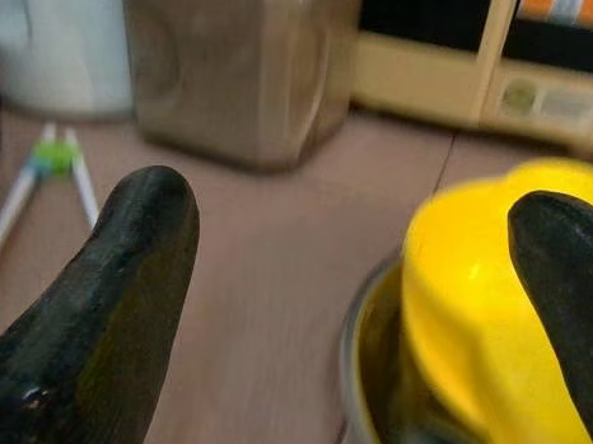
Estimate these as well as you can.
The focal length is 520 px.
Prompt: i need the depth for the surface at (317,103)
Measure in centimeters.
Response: approximately 28.4cm

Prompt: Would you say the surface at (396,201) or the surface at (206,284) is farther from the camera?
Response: the surface at (396,201)

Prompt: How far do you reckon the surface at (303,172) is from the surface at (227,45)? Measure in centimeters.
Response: approximately 8.7cm

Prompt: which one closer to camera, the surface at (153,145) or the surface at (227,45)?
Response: the surface at (227,45)

